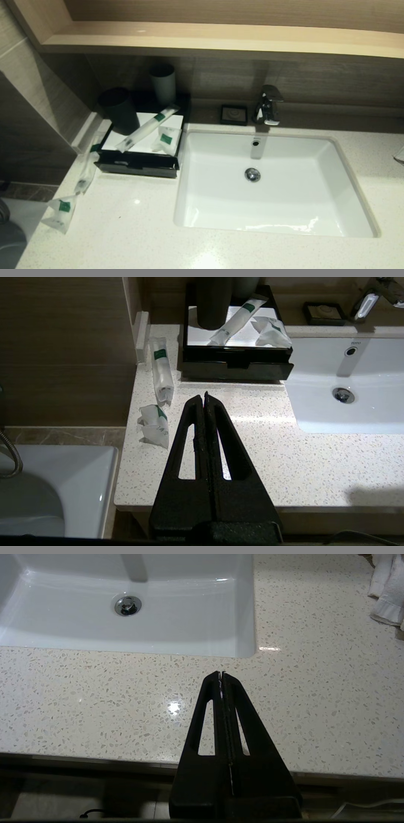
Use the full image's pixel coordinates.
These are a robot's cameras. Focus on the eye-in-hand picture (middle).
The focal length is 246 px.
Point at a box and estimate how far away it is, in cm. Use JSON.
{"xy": [235, 369], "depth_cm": 47.7}
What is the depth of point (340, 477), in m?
0.389
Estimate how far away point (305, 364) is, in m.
0.688
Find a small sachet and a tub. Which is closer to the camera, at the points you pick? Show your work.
Small sachet: pixel (155, 426), depth ≈ 40.2 cm
Tub: pixel (35, 489), depth ≈ 70.9 cm
Comparison: 40.2 < 70.9
Closer to the camera: small sachet
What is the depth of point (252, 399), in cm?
48.5
